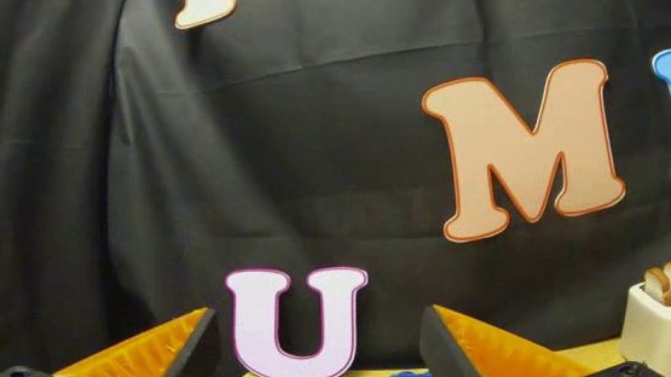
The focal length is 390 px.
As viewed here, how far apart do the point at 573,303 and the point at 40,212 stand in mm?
985

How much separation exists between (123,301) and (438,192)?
0.685 meters

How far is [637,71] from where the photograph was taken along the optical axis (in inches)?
19.90

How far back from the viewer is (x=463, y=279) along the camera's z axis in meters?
0.654

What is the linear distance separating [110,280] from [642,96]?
1105mm

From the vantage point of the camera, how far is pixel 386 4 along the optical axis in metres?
0.609

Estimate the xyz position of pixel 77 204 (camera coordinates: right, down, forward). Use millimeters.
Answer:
(-489, 52, 624)

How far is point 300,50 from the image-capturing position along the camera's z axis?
67.1cm

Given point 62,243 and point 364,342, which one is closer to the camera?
point 62,243

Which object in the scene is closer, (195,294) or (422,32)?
(422,32)

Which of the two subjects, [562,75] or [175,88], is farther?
[175,88]

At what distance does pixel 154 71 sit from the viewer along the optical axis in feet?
2.361

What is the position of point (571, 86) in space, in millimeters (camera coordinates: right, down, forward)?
(399, -180, 542)

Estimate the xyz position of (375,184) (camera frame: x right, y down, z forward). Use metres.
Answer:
(0.069, -0.007, 0.672)

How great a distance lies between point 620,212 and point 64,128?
41.08 inches

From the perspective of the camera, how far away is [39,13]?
1.736ft

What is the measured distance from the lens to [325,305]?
0.700 metres

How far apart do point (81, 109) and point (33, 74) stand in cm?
13.7

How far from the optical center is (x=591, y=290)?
58.6cm

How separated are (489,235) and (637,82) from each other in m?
0.416

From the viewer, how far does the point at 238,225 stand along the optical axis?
2.391 ft
